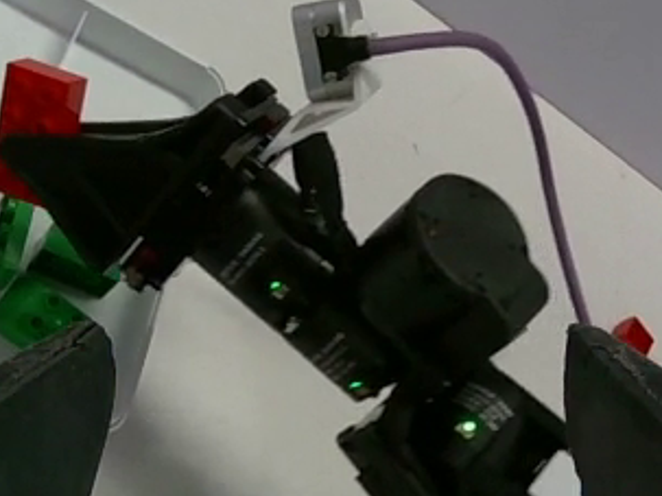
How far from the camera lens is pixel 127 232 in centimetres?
39.2

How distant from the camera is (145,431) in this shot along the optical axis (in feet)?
1.698

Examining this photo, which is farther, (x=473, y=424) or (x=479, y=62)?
(x=479, y=62)

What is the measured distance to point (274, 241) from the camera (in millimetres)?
378

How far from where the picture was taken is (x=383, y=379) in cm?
38.9

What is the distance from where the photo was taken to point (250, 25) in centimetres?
69.5

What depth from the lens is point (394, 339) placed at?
36.4cm

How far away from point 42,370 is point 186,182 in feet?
0.842

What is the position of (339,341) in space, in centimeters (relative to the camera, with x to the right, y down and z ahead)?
(0.4, 4.2, 38.5)

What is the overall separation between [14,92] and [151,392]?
21.0 centimetres

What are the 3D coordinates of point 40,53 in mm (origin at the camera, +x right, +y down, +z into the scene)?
(-191, -128, 571)

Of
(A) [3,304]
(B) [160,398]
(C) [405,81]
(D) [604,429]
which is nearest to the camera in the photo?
(D) [604,429]

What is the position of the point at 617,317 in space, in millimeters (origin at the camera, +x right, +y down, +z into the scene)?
(280, 69, 828)

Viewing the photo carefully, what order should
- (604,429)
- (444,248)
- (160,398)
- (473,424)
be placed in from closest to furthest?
(604,429)
(444,248)
(473,424)
(160,398)

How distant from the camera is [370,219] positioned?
0.688 meters

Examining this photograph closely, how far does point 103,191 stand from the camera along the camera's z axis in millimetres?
391

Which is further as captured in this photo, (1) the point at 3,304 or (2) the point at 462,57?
(2) the point at 462,57

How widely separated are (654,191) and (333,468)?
568 millimetres

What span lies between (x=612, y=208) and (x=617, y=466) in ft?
2.703

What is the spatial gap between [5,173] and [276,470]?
0.260 meters

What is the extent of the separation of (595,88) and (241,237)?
0.604m

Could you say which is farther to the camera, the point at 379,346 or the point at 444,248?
the point at 379,346

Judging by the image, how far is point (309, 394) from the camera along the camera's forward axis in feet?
1.946
